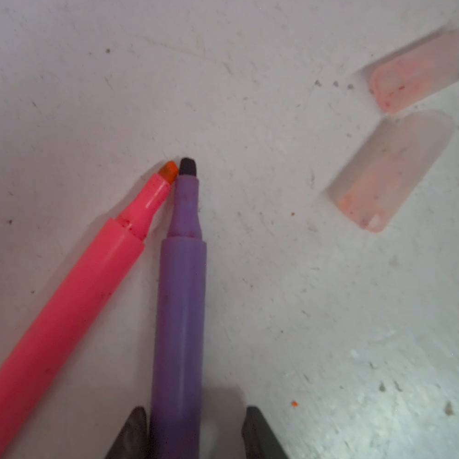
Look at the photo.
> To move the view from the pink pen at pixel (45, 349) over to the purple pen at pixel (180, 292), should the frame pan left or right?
Right.
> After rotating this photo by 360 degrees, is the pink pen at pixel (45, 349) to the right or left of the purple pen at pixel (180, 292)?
Left.
